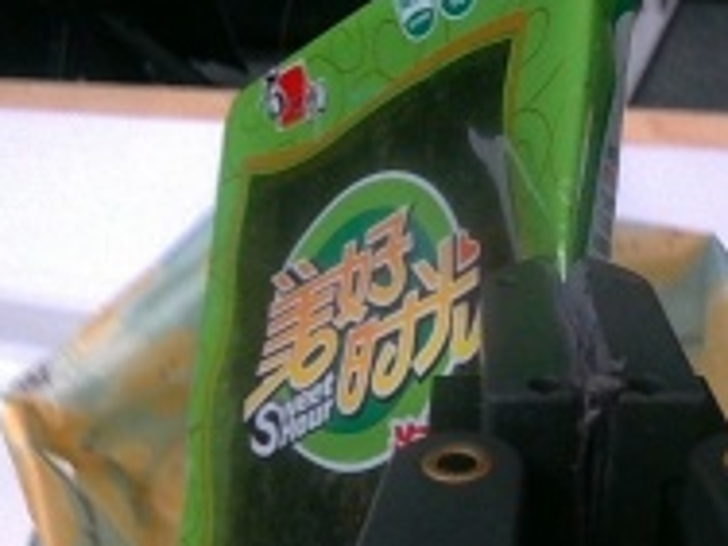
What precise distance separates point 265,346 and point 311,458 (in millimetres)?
30

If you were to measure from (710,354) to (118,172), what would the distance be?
1.392 feet

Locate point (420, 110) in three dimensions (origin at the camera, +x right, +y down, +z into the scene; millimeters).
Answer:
(10, -27, 139)

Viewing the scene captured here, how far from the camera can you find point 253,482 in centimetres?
16.5

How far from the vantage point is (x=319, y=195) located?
0.165 m

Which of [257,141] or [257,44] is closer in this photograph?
[257,141]

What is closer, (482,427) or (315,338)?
(482,427)

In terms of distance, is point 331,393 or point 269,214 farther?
point 269,214

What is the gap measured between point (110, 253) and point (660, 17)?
146.8 centimetres

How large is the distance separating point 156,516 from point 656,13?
5.432 feet

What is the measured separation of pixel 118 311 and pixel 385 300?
0.431ft

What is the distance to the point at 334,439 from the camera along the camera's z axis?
142mm

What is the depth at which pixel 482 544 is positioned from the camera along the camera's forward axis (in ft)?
0.202

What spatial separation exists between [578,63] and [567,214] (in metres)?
0.019

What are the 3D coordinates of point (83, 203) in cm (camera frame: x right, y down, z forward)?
(-16.9, -4.2, 54.3)

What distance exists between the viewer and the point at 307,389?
0.154 m

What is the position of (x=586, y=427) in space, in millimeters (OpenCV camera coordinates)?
(21, 15, 77)

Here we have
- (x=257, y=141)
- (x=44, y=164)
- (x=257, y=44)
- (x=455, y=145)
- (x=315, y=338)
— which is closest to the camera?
(x=455, y=145)

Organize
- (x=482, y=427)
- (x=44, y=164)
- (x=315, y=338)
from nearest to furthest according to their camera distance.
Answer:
1. (x=482, y=427)
2. (x=315, y=338)
3. (x=44, y=164)

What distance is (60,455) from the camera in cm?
23.4

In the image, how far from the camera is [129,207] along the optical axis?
1.731 feet

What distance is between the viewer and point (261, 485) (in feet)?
0.535

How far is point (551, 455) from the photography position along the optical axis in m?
0.077
